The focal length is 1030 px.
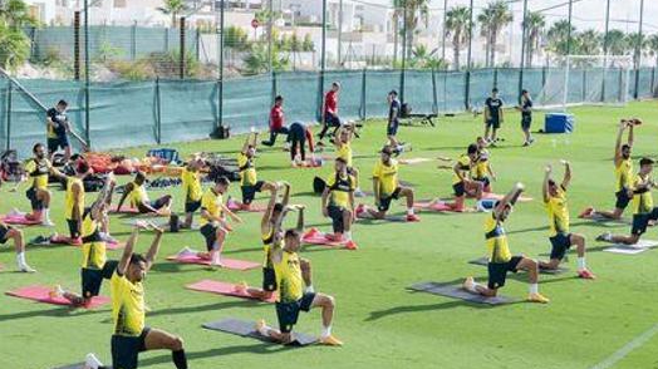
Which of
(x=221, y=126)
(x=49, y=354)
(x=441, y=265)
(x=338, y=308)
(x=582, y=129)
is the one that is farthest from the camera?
(x=582, y=129)

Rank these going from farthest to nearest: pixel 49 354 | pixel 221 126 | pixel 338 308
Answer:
pixel 221 126
pixel 338 308
pixel 49 354

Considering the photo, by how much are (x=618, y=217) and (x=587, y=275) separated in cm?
645

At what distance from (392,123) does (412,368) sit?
2618cm

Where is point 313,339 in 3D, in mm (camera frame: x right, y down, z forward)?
(-211, 2077, 13718)

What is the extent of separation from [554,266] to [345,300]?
13.8ft

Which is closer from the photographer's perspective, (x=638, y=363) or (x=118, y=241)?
(x=638, y=363)

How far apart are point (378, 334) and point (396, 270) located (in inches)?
163

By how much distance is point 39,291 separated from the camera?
15864 mm

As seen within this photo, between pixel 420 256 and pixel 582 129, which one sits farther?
pixel 582 129

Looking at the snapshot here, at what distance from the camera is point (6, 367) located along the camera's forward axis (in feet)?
40.3

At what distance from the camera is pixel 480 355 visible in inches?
526

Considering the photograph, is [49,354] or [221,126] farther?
[221,126]

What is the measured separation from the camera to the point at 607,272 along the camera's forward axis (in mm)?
18466

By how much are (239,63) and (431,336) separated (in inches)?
2233

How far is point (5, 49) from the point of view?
4082 centimetres

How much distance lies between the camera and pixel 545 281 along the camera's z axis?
57.7ft

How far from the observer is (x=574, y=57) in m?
58.5

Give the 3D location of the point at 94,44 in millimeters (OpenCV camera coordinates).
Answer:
(-11803, -7066, 51205)

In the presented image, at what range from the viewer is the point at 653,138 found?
146 ft

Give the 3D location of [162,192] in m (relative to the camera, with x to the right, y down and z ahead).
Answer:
(-4.25, 0.21, 25.99)

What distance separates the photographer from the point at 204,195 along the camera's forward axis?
69.1ft

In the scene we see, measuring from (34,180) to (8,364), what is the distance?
9.69m
